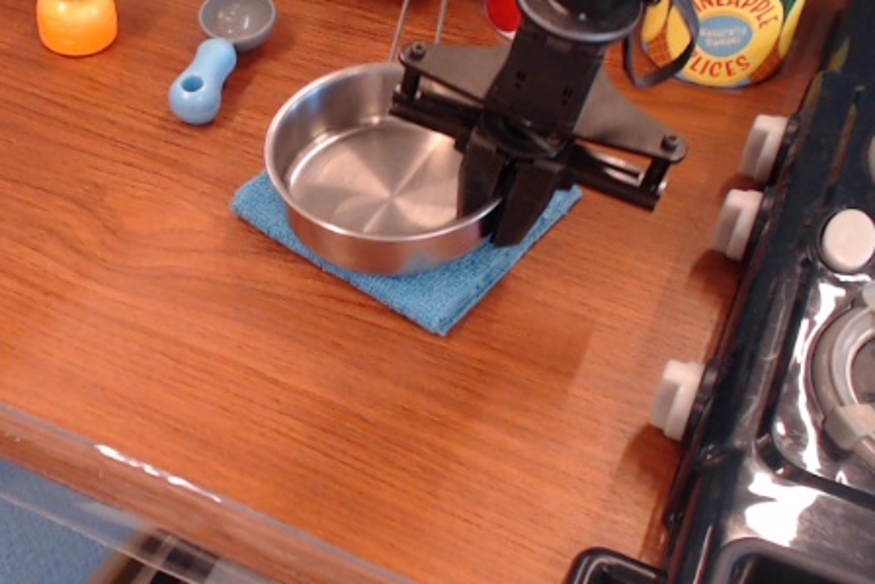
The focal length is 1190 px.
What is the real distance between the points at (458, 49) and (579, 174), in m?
0.062
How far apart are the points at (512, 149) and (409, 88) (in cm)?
4.4
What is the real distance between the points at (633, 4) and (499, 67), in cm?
5.9
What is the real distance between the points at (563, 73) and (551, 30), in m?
0.024
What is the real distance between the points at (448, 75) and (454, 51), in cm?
1.3
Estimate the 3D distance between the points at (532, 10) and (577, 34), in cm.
1.6
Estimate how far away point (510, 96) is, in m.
0.406
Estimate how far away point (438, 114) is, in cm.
43.3
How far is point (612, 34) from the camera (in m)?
0.369
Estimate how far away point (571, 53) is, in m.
0.383
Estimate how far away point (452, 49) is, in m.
0.425
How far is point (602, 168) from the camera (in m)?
0.421
